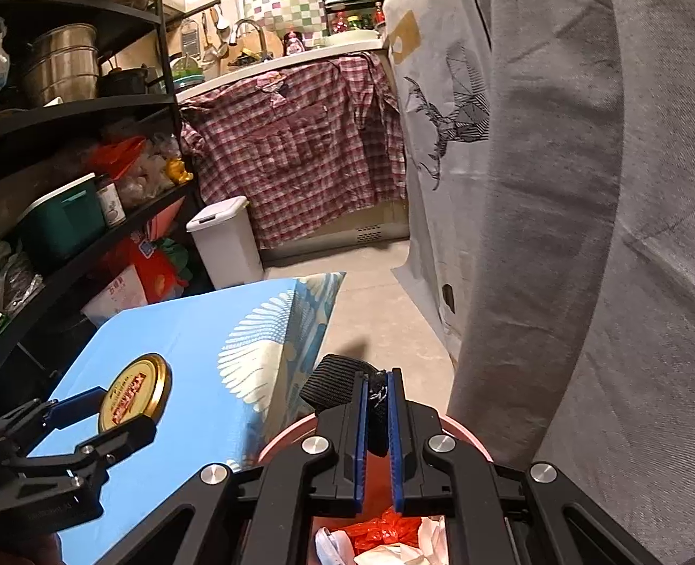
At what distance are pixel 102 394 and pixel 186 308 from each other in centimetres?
38.3

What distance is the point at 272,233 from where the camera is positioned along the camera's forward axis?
127.0 cm

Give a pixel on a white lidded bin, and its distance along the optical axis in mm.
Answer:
(227, 243), 1091 mm

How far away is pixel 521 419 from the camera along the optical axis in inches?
11.06

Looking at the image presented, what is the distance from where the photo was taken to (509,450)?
30.5 centimetres

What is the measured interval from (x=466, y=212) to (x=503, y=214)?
0.19m

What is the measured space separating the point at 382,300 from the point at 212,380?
71.3 centimetres

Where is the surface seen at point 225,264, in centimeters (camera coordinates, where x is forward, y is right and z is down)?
(113.1, -44.1, -7.0)

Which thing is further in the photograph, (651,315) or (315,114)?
(315,114)

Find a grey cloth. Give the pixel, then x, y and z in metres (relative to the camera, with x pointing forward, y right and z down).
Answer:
(644, 219), at (0.118, 0.155, -0.037)

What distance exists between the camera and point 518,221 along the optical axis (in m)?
0.22

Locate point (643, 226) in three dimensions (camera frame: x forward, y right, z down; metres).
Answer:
(0.120, 0.156, -0.034)

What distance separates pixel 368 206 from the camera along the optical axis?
1.21m

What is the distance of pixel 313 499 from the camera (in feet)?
0.20

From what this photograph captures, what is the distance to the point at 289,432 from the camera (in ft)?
1.06

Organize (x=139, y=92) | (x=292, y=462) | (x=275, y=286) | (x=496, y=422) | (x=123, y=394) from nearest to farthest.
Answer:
(x=292, y=462)
(x=123, y=394)
(x=496, y=422)
(x=275, y=286)
(x=139, y=92)

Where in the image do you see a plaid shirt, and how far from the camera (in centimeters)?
(302, 150), 113.5 centimeters

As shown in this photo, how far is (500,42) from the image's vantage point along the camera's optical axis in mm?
176

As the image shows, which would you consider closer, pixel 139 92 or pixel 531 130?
pixel 531 130

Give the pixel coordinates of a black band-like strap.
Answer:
[337,380]

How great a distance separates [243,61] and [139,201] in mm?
883

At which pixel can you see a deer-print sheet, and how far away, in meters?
(441, 112), 0.371 meters
